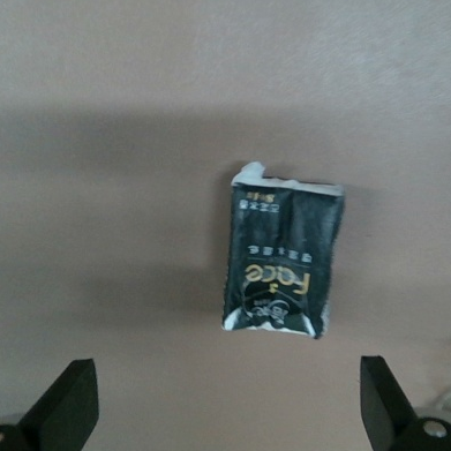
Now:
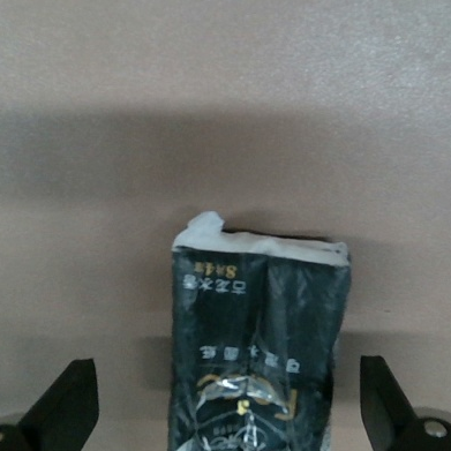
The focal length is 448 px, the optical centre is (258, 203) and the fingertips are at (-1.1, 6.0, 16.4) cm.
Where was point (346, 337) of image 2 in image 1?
[340, 251]
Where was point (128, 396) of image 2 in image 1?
[186, 295]
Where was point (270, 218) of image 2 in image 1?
[292, 169]
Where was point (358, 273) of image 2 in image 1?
[349, 208]
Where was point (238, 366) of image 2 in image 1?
[272, 260]
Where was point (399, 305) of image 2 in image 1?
[376, 231]
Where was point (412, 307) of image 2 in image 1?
[385, 233]
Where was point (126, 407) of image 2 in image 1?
[185, 301]
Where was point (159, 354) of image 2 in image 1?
[210, 270]
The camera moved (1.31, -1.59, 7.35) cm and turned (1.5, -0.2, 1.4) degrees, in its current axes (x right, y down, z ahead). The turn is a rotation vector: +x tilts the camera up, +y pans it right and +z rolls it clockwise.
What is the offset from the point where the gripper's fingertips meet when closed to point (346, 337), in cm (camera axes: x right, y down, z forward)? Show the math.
Same point in image 1: (340, 251)
Lens distortion: small
Corrected for the turn = (340, 251) rotated by (-1.5, 0.2, -1.4) degrees = (343, 261)
Disparity in y = 261 - 337 = -76 px
Pixels from centre = 261 - 203 = 58 px
Depth = (focal length * move down - pixels from centre * move ahead) / disparity = (448 * (-1.59) - 58 * 7.35) / (-76) = (-712.32 - 426.3) / (-76) = -1138.62 / (-76) = 15.0 cm
Right of the camera = (x - centre x) * depth / focal length = (346 - 258) * 15.0 / 448 = 2.9 cm
Down from the camera = (y - centre y) * depth / focal length = (337 - 203) * 15.0 / 448 = 4.5 cm
Offset = (right, down, depth) - fingertips = (2.9, 4.5, 15.0) - (-1.1, 6.0, 16.4) = (4.0, -1.5, -1.4) cm
If I closed now, would that point be between the fingertips? maybe
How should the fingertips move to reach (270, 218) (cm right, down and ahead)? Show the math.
Same point in image 1: (292, 169)
Lens distortion: small
Corrected for the turn = (292, 169) rotated by (-1.5, 0.2, -1.4) degrees = (293, 180)
Disparity in y = 180 - 218 = -38 px
Pixels from centre = 180 - 203 = -23 px
Depth = (focal length * move down - pixels from centre * move ahead) / disparity = (448 * (-1.59) - (-23) * 7.35) / (-38) = (-712.32 - (-169.05)) / (-38) = -543.27 / (-38) = 14.3 cm
Right of the camera = (x - centre x) * depth / focal length = (270 - 258) * 14.3 / 448 = 0.4 cm
Down from the camera = (y - centre y) * depth / focal length = (218 - 203) * 14.3 / 448 = 0.5 cm
Offset = (right, down, depth) - fingertips = (0.4, 0.5, 14.3) - (-1.1, 6.0, 16.4) = (1.5, -5.5, -2.1) cm
If I closed now, would that point be between the fingertips? no
